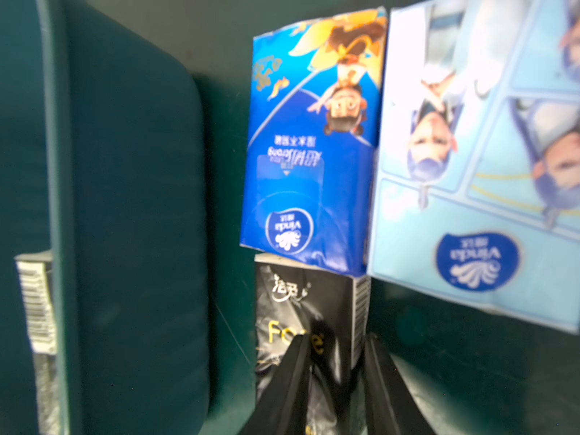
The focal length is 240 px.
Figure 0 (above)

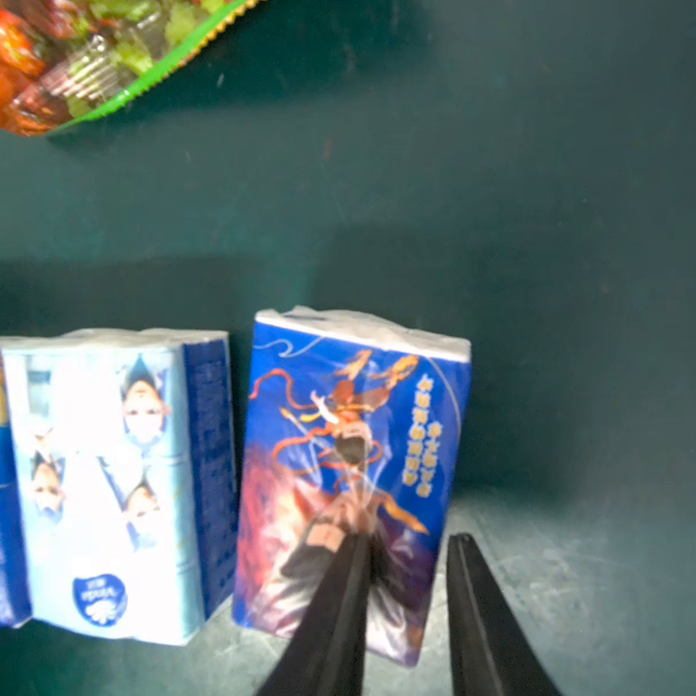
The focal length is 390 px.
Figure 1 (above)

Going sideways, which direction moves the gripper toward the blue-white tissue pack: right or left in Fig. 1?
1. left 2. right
1
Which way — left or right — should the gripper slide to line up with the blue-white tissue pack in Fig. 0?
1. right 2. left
1
